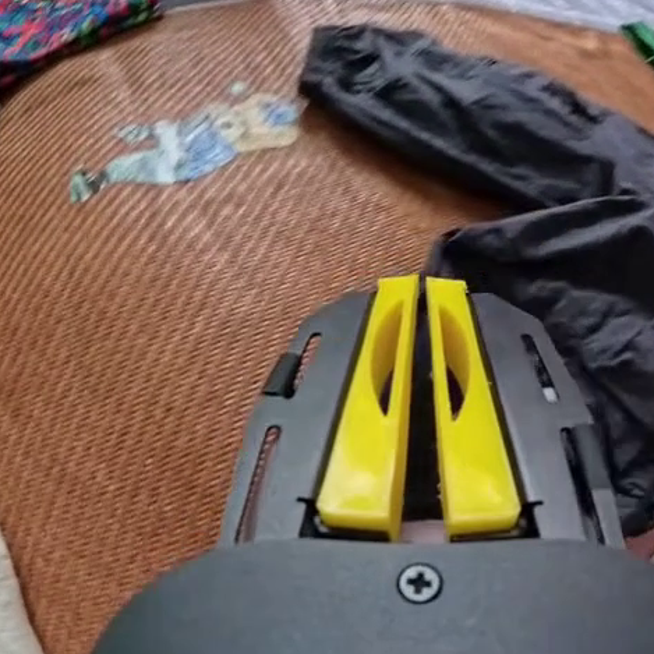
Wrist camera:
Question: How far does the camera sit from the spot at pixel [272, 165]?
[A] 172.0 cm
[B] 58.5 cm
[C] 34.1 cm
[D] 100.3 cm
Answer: C

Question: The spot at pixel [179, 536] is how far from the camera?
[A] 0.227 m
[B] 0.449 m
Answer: A

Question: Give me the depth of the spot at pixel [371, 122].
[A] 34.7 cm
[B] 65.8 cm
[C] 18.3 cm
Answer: A

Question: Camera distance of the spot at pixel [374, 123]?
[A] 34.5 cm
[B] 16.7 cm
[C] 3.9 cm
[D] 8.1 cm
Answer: A

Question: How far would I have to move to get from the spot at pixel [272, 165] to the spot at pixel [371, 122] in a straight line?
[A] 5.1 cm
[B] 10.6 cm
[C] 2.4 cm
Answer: B

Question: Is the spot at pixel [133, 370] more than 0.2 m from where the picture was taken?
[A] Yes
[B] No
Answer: A

